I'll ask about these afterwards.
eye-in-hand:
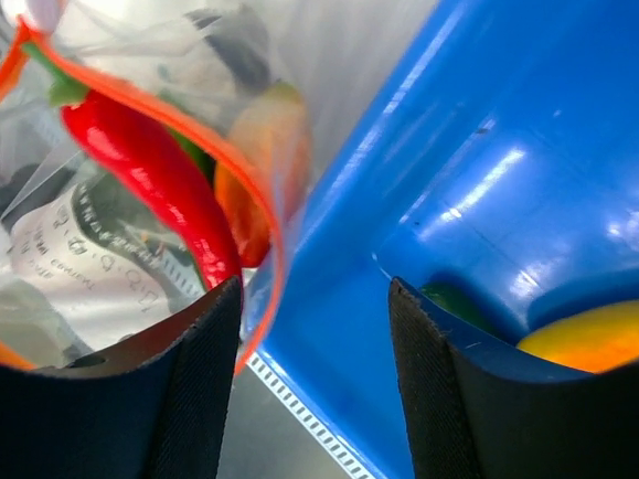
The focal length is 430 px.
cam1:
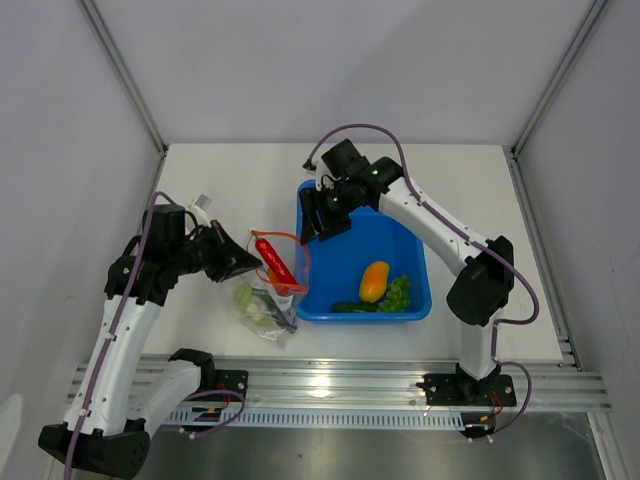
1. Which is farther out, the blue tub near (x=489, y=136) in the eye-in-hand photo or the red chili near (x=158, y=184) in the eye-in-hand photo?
the blue tub
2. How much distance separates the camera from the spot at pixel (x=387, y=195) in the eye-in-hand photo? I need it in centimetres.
27.8 cm
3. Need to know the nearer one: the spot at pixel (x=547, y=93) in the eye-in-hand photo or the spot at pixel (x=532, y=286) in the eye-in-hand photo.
the spot at pixel (x=547, y=93) in the eye-in-hand photo
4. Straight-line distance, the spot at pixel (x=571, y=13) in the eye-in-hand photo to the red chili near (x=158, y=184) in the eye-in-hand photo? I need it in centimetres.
23.0 cm
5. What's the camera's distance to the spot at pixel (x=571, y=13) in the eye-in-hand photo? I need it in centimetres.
22.5 cm
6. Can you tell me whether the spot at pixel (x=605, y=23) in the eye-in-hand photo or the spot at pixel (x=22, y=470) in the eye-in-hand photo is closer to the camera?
the spot at pixel (x=22, y=470) in the eye-in-hand photo
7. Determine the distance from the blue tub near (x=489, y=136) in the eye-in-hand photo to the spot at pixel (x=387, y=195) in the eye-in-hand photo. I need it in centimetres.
7.9 cm
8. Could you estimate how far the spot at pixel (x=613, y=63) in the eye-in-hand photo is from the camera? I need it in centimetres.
23.5 cm
